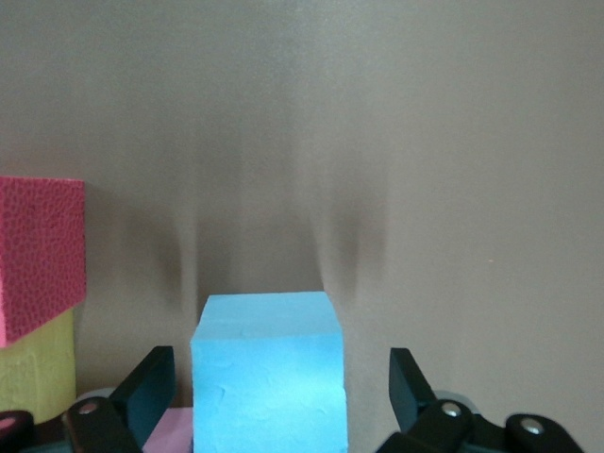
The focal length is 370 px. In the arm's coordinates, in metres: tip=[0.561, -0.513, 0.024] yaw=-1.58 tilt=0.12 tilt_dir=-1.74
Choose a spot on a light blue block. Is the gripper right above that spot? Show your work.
Light blue block: at (269, 373)
Spot straight below the gripper: (282, 368)
Error right in the picture ≈ -0.005 m
Error up in the picture ≈ 0.017 m
Picture right, in the arm's axes = (cos(yaw), sin(yaw)) = (cos(-1.58), sin(-1.58)) = (-0.009, -1.000)
Picture up, in the arm's axes = (-sin(yaw), cos(yaw)) = (1.000, -0.009)
Move = error right · picture right + error up · picture up = -0.005 · (-0.009, -1.000) + 0.017 · (1.000, -0.009) = (0.017, 0.005) m
Target = tip + move = (0.561, -0.513) + (0.017, 0.005) = (0.578, -0.508) m
Distance to move = √(0.017² + 0.005²) = 0.018 m
Lined up (within 0.02 m)? 0.018 < 0.02, so yes
